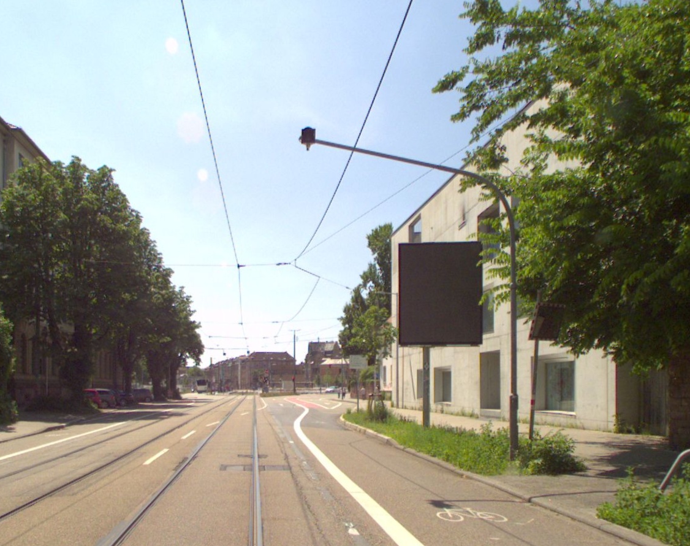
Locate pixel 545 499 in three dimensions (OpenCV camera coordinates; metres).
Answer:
(2.73, 3.14, 8.42)

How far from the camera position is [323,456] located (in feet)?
43.6

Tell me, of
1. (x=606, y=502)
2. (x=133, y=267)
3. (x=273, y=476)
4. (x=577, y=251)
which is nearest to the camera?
(x=606, y=502)

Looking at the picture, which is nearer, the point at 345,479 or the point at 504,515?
the point at 504,515

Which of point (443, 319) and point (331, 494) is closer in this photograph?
point (331, 494)

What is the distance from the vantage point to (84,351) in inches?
1369

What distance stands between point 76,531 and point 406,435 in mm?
12672

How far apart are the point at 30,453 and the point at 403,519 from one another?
433 inches

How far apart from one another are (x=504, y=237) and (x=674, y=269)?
4.00 m

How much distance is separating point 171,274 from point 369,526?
162 ft

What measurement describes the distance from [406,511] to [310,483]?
2274 mm

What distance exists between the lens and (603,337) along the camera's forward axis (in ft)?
45.6

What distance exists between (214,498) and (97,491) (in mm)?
1867

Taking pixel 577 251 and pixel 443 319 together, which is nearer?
pixel 577 251

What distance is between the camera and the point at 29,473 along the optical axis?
970 centimetres

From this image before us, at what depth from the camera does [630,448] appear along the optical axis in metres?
14.0

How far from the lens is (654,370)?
718 inches

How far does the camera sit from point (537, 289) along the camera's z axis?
1448cm

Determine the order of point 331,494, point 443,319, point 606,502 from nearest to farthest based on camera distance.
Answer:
point 606,502 < point 331,494 < point 443,319

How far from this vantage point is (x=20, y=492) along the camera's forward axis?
306 inches

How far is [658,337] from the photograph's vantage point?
13585 millimetres

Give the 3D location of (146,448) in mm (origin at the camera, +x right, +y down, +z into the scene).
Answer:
(-5097, 4353, 14064)

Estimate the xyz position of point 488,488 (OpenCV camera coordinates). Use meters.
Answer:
(2.26, 3.43, 9.60)
